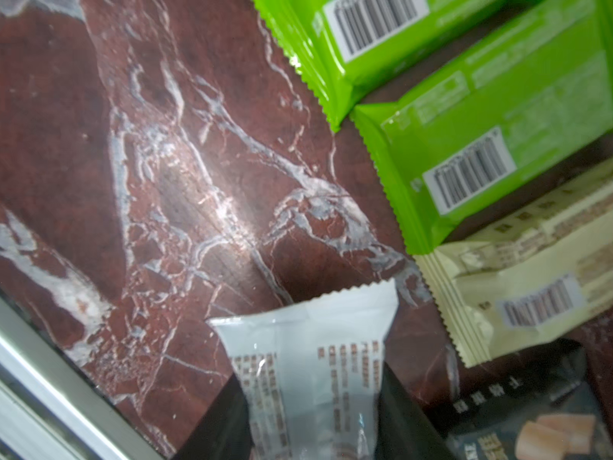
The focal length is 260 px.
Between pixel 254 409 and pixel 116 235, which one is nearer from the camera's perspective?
pixel 254 409

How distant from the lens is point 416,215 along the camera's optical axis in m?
0.088

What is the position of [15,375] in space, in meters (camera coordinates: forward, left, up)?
(0.117, 0.128, -0.060)

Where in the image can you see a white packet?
[308, 350]

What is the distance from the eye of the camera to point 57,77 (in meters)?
0.090

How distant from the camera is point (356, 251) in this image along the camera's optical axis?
10.2cm

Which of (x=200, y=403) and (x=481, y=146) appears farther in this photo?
(x=200, y=403)

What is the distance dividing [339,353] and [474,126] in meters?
0.075

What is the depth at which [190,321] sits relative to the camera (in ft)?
0.364

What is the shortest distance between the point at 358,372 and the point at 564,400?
92mm

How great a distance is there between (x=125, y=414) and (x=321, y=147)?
14.3cm

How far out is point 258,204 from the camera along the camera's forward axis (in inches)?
3.89

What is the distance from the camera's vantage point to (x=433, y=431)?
6.4cm

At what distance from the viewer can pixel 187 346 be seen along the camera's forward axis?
4.48 inches

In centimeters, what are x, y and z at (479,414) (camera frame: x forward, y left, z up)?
(10.4, -7.0, -7.0)

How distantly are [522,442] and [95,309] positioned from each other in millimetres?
182

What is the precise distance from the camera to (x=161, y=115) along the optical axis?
3.64 inches

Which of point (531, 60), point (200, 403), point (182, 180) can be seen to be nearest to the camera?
point (531, 60)
